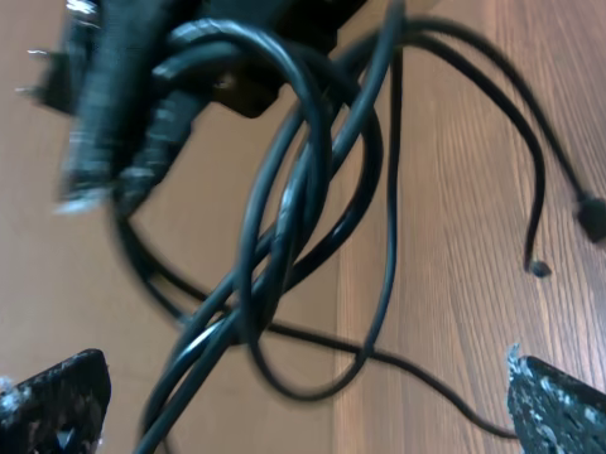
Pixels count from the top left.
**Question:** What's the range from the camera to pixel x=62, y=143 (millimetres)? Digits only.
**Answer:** 592

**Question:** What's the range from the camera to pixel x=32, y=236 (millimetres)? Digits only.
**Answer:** 535

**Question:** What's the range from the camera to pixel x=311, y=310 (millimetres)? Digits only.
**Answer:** 733

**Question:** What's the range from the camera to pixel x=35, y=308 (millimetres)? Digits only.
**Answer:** 516

